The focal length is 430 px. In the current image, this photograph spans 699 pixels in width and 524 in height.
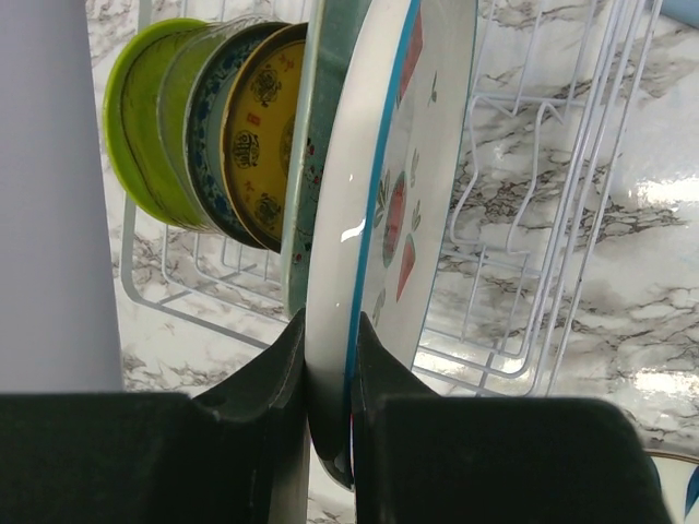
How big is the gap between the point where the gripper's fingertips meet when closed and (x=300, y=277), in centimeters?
7.2

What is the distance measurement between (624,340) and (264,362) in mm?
286

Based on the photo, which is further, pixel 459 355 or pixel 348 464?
pixel 459 355

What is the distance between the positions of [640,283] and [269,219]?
0.251 m

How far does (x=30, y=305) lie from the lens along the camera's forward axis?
46.2 centimetres

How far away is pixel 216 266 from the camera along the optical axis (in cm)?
43.6

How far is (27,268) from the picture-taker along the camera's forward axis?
0.458 m

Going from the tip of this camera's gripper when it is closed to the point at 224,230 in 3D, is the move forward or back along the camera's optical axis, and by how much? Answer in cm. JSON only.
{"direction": "forward", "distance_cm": 12.9}

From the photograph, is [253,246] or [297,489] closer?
[297,489]

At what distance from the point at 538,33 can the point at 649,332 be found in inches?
8.52

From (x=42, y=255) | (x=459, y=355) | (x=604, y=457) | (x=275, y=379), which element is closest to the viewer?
(x=604, y=457)

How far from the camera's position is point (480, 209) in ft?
1.053

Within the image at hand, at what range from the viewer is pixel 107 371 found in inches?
21.36

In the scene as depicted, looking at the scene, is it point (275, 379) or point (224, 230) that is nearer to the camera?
point (275, 379)

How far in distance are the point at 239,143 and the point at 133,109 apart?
0.079 metres

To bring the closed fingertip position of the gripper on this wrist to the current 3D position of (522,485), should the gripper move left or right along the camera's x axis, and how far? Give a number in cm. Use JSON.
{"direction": "right", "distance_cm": 1.8}

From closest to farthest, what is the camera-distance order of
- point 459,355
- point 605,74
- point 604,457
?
point 604,457, point 605,74, point 459,355

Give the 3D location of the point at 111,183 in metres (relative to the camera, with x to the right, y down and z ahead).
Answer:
(-0.277, -0.096, 0.488)

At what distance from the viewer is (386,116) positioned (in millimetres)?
99

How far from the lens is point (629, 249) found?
0.283m

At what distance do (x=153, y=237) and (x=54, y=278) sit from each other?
0.129 m

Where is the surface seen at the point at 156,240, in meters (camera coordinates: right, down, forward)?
(-0.215, -0.029, 0.468)

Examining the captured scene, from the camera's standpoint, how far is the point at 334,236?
3.91 inches

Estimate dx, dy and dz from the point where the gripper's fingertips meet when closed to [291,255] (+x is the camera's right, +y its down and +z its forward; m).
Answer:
(-0.024, -0.024, 0.061)

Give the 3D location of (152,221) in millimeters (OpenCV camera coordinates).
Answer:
(-220, -51, 468)

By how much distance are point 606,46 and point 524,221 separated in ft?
0.401

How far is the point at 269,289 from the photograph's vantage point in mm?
412
